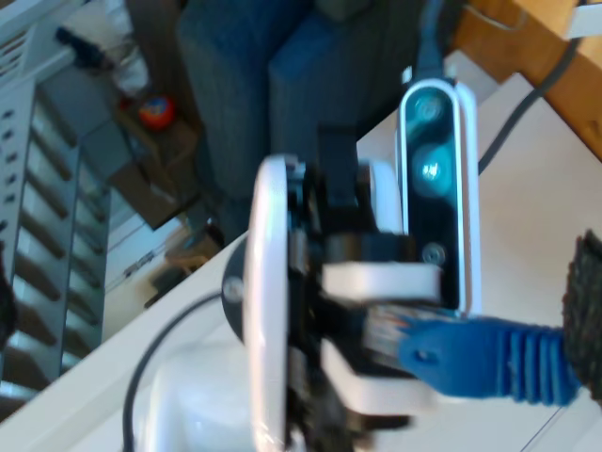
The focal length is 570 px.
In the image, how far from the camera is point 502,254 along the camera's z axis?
5.116ft

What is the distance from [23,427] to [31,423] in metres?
0.02

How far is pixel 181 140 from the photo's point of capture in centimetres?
341.8

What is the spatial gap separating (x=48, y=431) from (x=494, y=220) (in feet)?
4.28

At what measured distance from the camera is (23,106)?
3.21 meters

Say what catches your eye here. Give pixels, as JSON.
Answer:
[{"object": "blue boot", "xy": [489, 357]}]

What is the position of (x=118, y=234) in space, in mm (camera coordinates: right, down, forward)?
(-1440, 83, 4388)

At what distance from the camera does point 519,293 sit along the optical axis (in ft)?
4.92

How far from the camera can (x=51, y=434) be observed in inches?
57.71

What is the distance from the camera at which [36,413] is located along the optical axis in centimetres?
149.4

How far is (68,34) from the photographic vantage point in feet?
9.73

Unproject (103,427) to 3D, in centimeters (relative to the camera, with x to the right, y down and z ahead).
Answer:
(-51.9, 51.8, 146.9)

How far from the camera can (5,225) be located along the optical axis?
3.13 m
